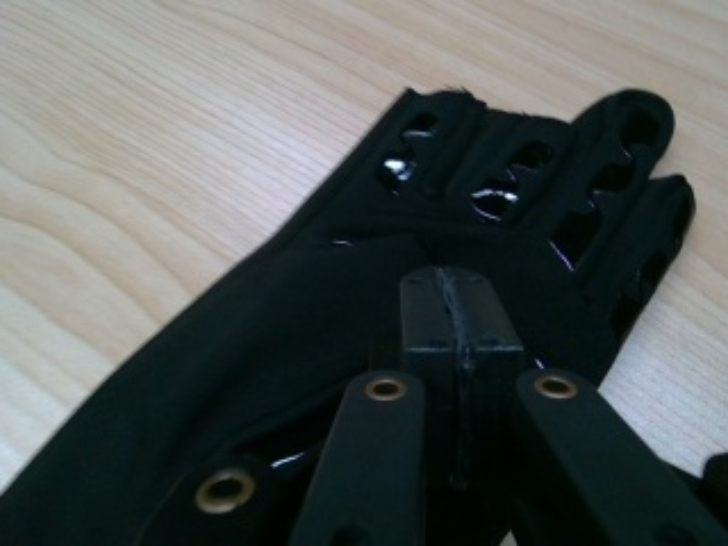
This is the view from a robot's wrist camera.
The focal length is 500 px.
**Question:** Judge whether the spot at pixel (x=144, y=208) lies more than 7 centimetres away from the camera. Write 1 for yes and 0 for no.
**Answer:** 1

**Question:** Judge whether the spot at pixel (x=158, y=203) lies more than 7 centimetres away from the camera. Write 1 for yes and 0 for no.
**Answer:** 1

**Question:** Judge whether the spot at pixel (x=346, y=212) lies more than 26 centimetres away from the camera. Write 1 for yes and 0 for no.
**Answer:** 0

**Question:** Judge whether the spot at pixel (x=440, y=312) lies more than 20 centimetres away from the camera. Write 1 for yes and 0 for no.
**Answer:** 0

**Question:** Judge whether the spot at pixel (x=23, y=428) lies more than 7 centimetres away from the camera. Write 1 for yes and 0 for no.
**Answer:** 1

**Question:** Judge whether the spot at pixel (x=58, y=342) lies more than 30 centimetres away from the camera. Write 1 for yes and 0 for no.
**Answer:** 0

